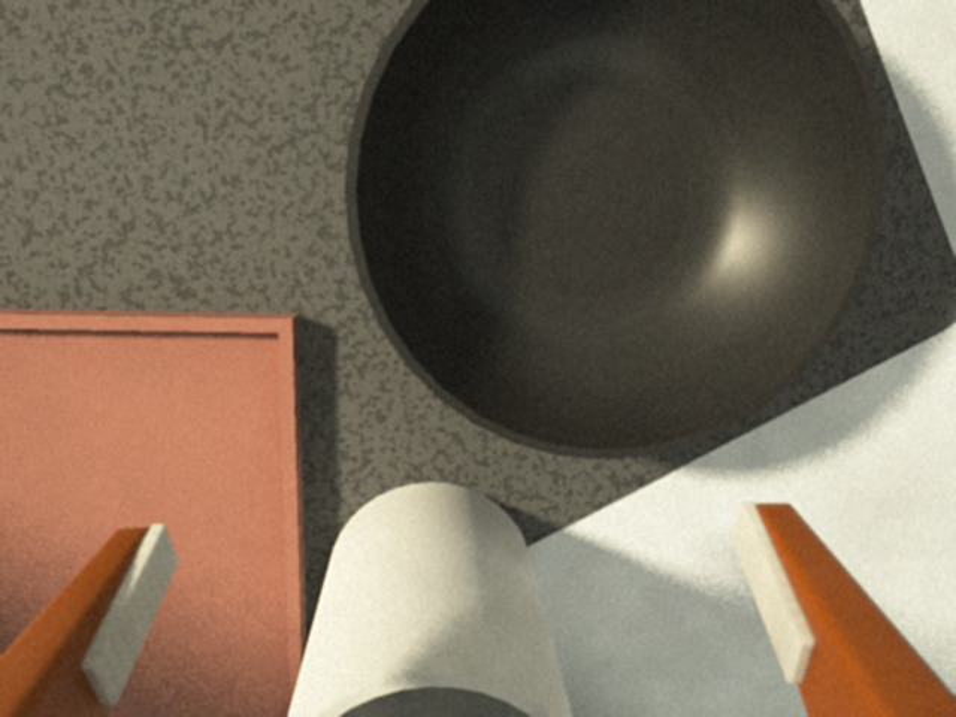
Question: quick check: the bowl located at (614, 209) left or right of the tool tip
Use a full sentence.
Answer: To reach the bowl located at (614, 209), the hand has to go right.

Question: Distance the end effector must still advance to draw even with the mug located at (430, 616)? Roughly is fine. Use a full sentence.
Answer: Counting only the direction the gripper points, the mug located at (430, 616) is ahead of the jaw tips by 1 in.

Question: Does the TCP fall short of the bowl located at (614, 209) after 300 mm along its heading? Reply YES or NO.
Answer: NO

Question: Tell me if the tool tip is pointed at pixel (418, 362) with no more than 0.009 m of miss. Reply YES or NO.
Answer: NO

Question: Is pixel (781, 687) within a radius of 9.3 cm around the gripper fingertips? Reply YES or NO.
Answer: NO

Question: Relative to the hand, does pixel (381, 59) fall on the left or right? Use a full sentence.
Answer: With the gripper as reference, pixel (381, 59) sits to the left.

